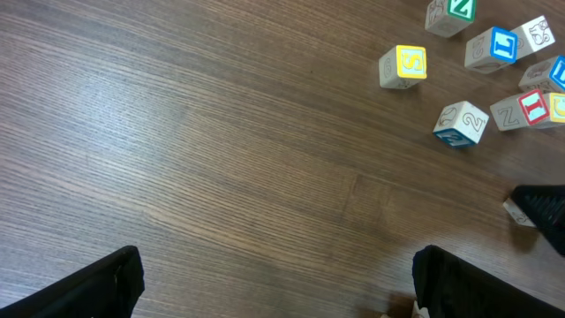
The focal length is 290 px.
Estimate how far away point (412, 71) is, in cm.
25.3
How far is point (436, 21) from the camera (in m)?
0.279
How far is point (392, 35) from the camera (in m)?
0.288
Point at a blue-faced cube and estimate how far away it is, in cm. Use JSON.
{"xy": [462, 122], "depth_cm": 26.0}
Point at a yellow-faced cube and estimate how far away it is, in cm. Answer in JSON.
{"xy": [403, 65], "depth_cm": 25.2}
